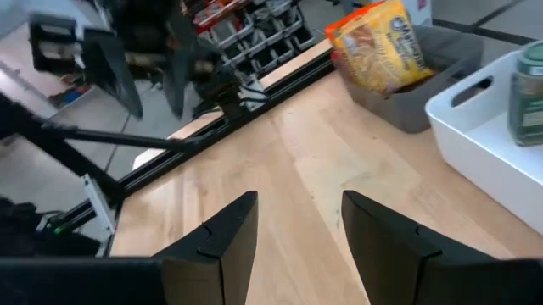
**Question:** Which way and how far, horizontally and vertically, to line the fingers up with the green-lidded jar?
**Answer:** 23.6 cm right, 2.9 cm up

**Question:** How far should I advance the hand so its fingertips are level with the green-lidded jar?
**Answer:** Approximately 17.7 cm

